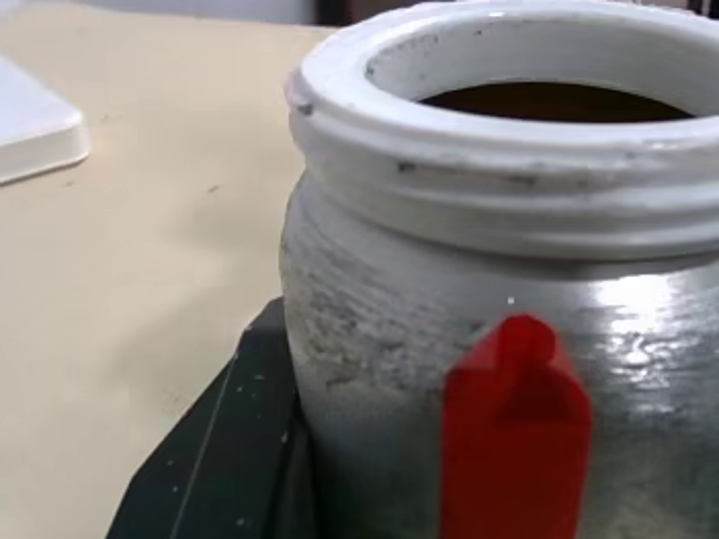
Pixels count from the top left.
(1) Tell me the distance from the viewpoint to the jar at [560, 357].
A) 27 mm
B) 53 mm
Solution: B
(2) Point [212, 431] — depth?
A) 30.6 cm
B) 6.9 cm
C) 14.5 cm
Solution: B
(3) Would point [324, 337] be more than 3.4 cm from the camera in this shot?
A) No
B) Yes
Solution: B
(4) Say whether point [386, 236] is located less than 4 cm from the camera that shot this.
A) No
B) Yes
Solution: A
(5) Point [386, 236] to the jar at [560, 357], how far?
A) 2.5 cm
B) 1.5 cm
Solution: B
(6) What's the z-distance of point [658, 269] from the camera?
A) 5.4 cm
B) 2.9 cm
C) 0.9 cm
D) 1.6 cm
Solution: A
